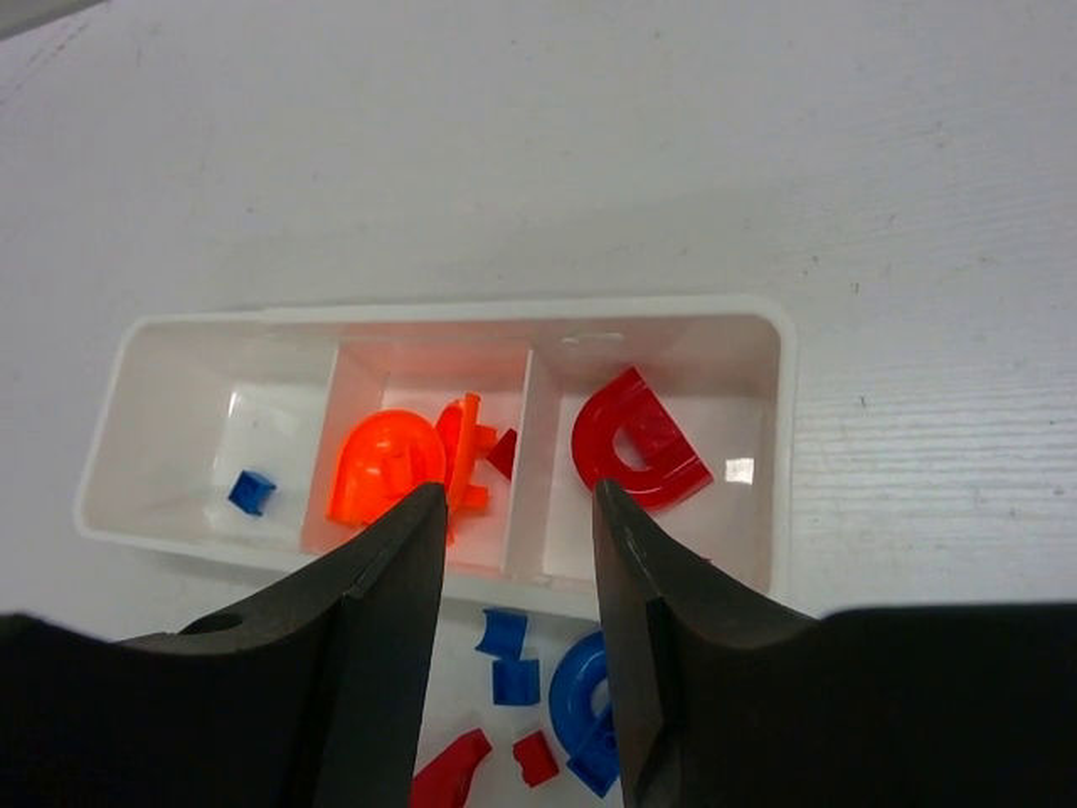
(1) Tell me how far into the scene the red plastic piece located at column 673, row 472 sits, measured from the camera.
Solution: Roughly 24 centimeters from the viewpoint.
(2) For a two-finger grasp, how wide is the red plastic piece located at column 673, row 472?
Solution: About 4 centimeters across.
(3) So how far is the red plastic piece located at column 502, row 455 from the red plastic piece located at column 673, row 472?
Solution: roughly 7 centimeters
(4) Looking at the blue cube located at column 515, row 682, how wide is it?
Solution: The blue cube located at column 515, row 682: about 2 centimeters.
